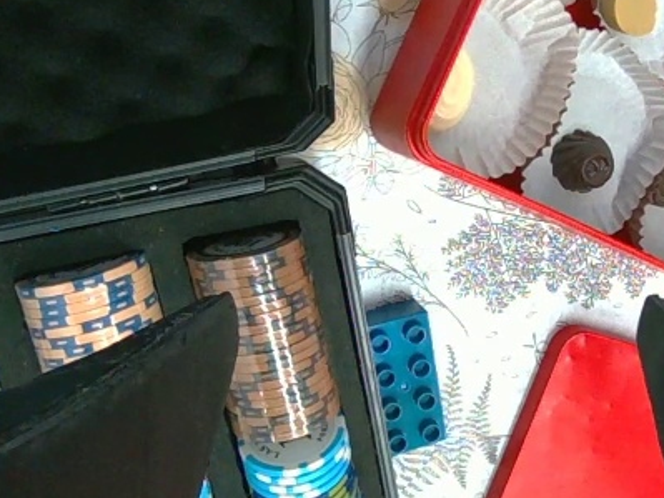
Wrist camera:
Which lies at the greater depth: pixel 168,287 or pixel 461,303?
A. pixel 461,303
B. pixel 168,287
A. pixel 461,303
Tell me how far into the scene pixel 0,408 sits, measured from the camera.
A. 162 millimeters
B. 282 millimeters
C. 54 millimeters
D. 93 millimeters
D. 93 millimeters
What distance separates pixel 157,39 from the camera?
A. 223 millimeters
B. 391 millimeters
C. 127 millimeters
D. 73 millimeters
A. 223 millimeters
